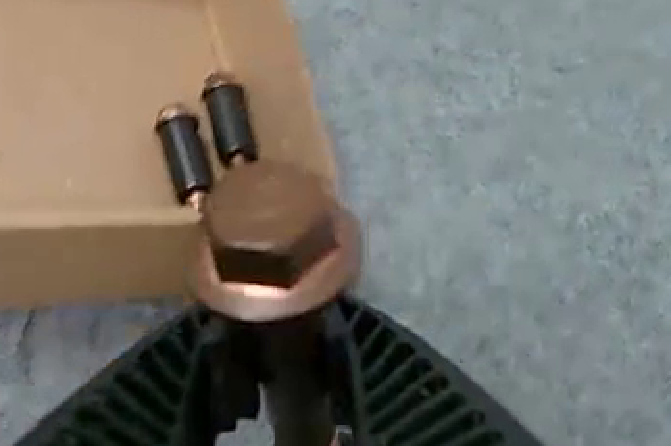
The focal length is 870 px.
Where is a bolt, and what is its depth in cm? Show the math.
Pixel: (270, 227)
Opposite edges: (204, 224), (333, 224)
Size in the image = 333 - 204 = 129 px
True size: about 1.7 cm
Depth = focal length * true size / size in the image = 870 * 1.7 / 129 = 11.5 cm
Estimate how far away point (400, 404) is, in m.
0.102
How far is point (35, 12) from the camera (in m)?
0.433
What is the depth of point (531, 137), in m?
0.500
